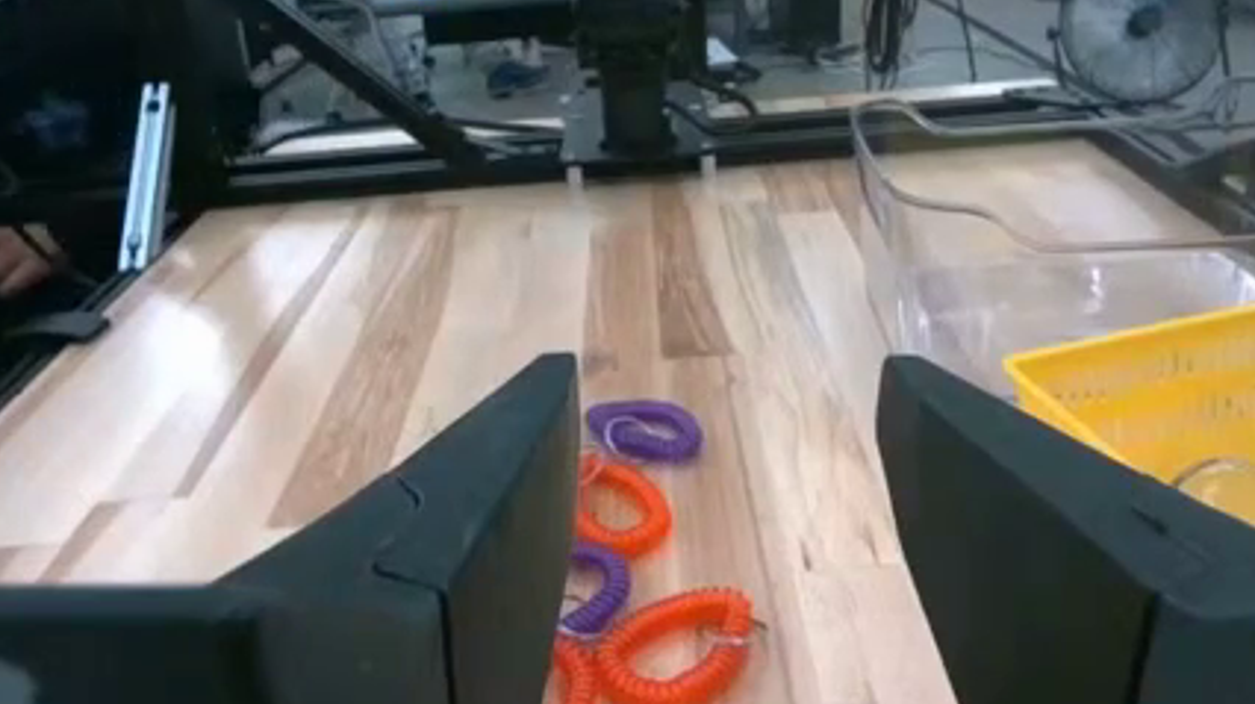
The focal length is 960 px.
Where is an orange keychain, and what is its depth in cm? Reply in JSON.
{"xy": [717, 611], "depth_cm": 34.6}
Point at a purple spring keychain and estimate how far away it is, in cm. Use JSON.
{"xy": [593, 614], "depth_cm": 34.7}
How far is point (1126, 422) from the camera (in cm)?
39.8
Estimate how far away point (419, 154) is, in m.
0.807
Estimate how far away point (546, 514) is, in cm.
8.5
